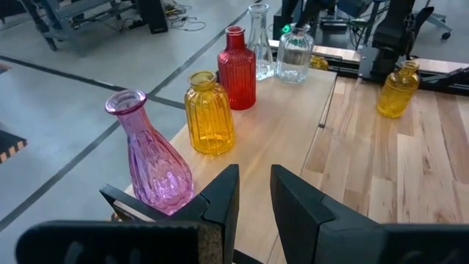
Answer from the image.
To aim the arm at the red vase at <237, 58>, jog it 1.0 cm left and 4.1 cm up.
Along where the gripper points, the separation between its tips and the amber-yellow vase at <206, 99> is 18.6 cm.
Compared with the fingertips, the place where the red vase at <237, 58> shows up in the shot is higher.
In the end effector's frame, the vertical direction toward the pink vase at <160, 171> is down.
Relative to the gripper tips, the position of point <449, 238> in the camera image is lower.
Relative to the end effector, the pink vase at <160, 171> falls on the left.
